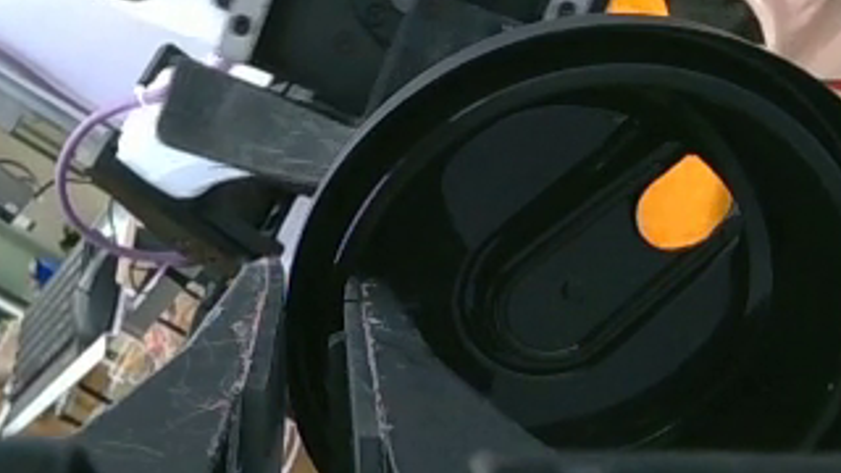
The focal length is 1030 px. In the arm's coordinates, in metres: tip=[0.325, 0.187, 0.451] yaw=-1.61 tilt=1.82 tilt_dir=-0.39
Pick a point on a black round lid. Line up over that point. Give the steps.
Black round lid: at (487, 190)
Going straight down, the gripper lands at: (318, 285)
Gap right in the picture ≈ 0.024 m
Gap up in the picture ≈ 0.010 m
Picture right, in the arm's axes = (cos(yaw), sin(yaw)) = (cos(-1.61), sin(-1.61)) = (-0.039, -0.999)
Picture up, in the arm's axes = (-sin(yaw), cos(yaw)) = (0.999, -0.039)
Move = gap right × picture right + gap up × picture up = 0.024 × (-0.039, -0.999) + 0.010 × (0.999, -0.039) = (0.009, -0.024) m
Goal = tip + move = (0.325, 0.187) + (0.009, -0.024) = (0.334, 0.163) m
Length of the move = √(0.009² + (-0.024)²) = 0.026 m
Lined up before the move (within 0.02 m)? 0.026 ≥ 0.02, so no
